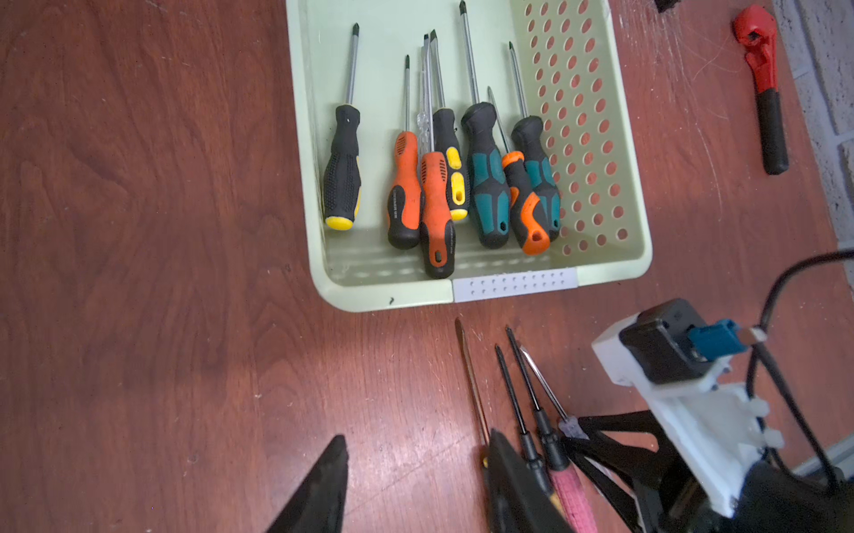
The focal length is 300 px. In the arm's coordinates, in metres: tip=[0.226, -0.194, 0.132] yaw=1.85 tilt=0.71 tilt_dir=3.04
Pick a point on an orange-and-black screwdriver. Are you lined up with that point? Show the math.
Orange-and-black screwdriver: at (404, 196)
Spot straight below the gripper: (368, 378)
Offset right in the image ≈ 0.018 m
Offset up in the image ≈ 0.119 m
Image right, in the arm's axes = (cos(yaw), sin(yaw)) = (cos(1.85), sin(1.85)) = (-0.276, 0.961)
Image up, in the arm's axes = (-sin(yaw), cos(yaw)) = (-0.961, -0.276)
Move = offset right × image right + offset up × image up = 0.018 × (-0.276, 0.961) + 0.119 × (-0.961, -0.276) = (-0.119, -0.016) m
Goal = tip + move = (0.226, -0.194) + (-0.119, -0.016) = (0.107, -0.210) m
Distance to move = √((-0.119)² + (-0.016)²) = 0.120 m
Lined up (within 0.02 m)? 0.120 ≥ 0.02, so no
